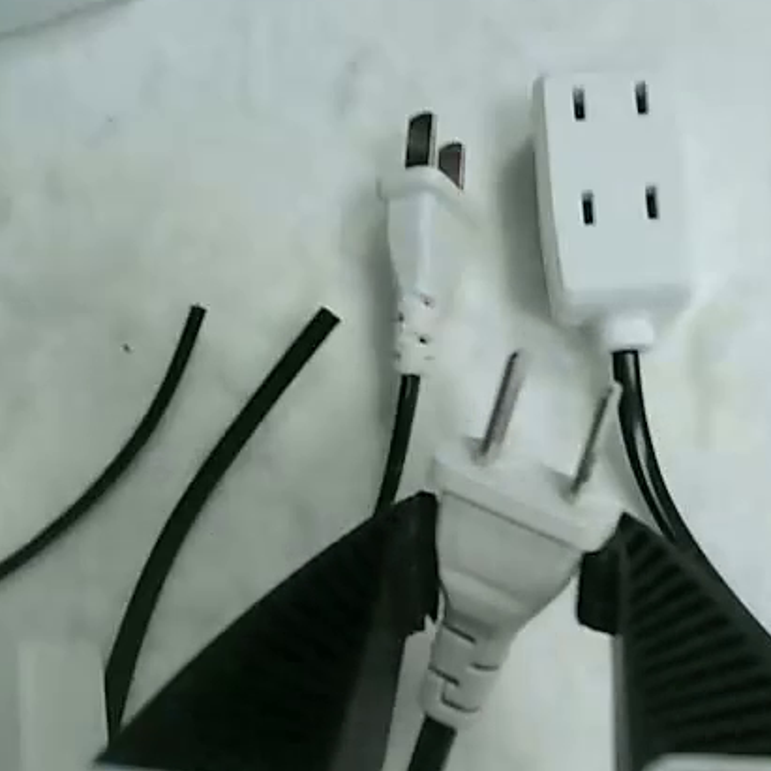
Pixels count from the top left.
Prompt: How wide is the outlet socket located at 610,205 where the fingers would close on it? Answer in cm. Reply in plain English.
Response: I'd say 2.7 centimetres.

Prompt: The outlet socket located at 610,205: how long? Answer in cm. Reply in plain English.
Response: Around 4.7 centimetres, longest side.

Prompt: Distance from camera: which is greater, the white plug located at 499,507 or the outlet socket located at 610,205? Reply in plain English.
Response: The outlet socket, I'd say.

